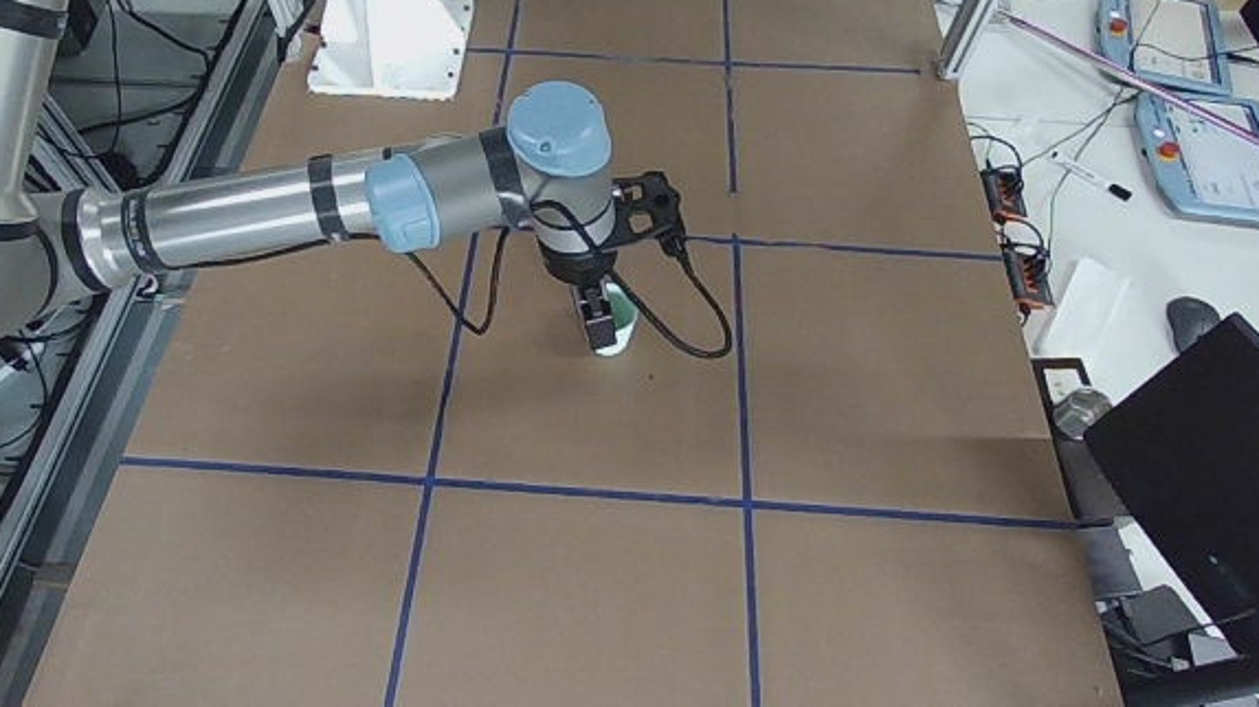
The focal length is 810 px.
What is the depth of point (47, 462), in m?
1.787
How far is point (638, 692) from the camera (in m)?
0.888
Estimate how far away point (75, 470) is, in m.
1.883
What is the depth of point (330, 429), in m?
1.062
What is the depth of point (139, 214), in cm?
71.1
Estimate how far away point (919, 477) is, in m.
1.028
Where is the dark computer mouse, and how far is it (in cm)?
(1187, 317), 125.0 cm
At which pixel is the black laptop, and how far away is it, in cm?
(1200, 451), 82.6 cm
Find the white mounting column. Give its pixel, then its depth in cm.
(381, 27), 135.9 cm
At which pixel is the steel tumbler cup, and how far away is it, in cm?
(1077, 411), 108.4 cm
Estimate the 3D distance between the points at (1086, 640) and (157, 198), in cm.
108.1
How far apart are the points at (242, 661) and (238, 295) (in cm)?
49.7
